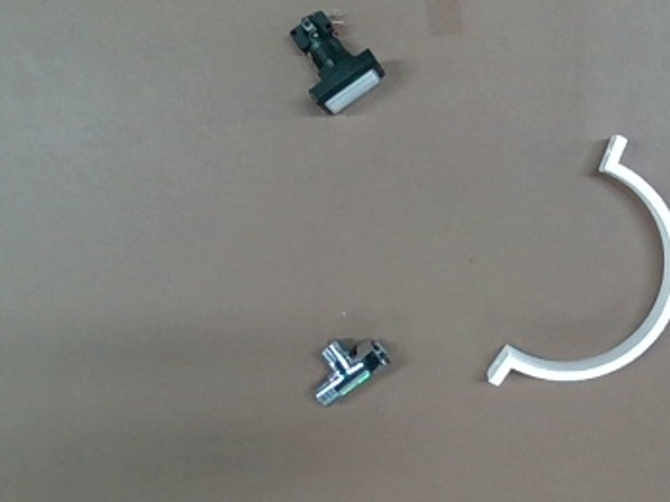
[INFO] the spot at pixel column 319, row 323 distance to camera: 55 cm.
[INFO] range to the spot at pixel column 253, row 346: 56 cm.
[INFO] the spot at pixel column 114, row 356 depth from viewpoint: 58 cm.
